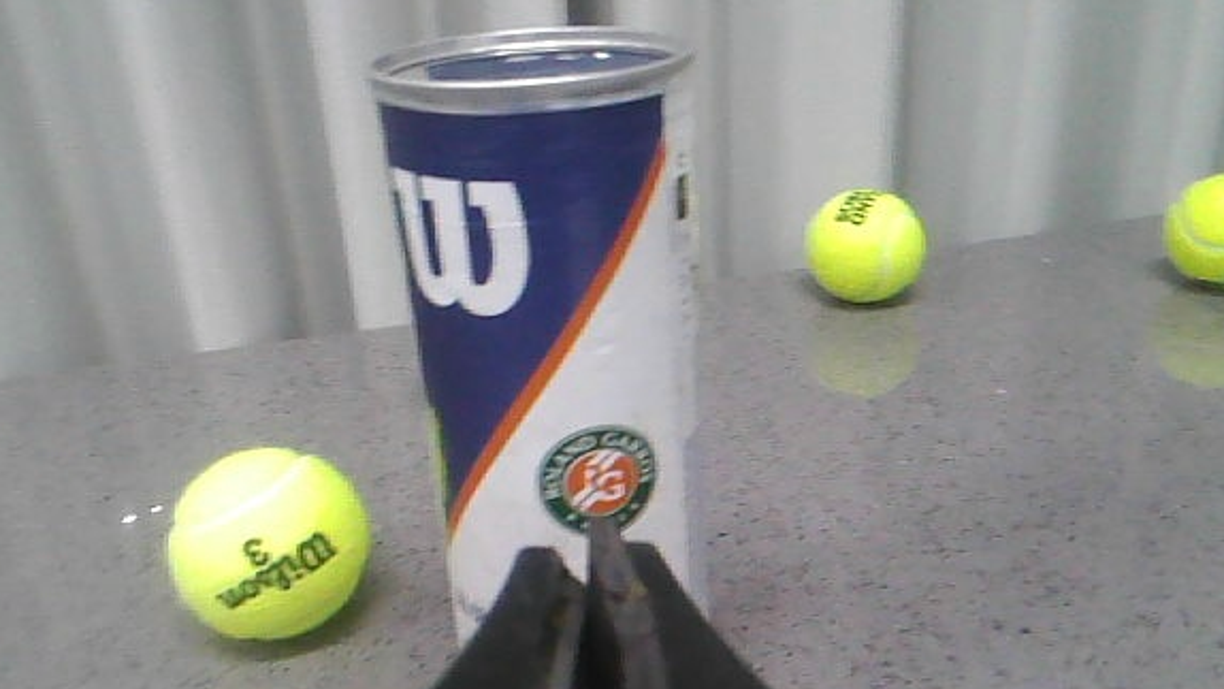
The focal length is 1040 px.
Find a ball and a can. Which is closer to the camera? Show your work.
Ball: pixel (269, 542), depth: about 34.7 cm
Can: pixel (538, 318), depth: about 22.6 cm
Compare the depths: 22.6 < 34.7
Closer to the camera: can
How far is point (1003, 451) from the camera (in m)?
0.47
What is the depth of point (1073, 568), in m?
0.39
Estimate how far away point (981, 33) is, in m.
0.69
